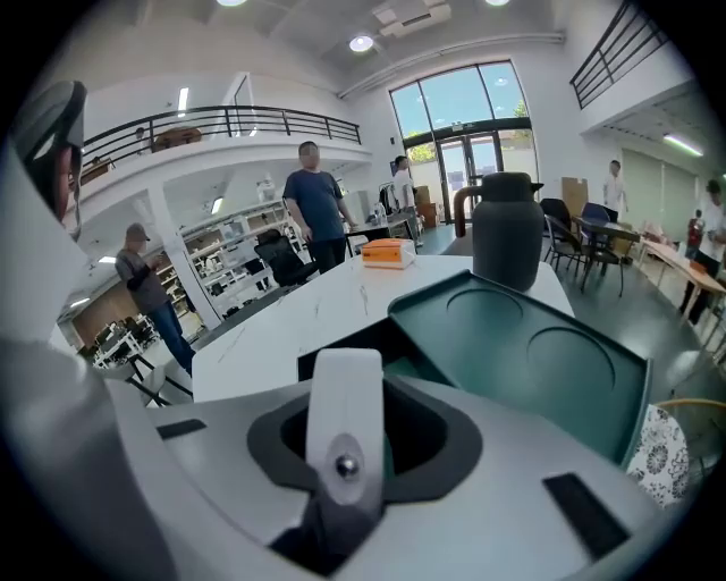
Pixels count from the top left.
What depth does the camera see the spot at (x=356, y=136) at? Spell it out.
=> three hundred eighty-seven centimetres
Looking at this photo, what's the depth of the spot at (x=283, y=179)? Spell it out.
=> three hundred seventy-one centimetres
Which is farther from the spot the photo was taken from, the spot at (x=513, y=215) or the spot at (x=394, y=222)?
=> the spot at (x=394, y=222)
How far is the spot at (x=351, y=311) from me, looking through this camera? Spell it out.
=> thirty-six centimetres
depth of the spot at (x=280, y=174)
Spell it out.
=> three hundred twenty-seven centimetres
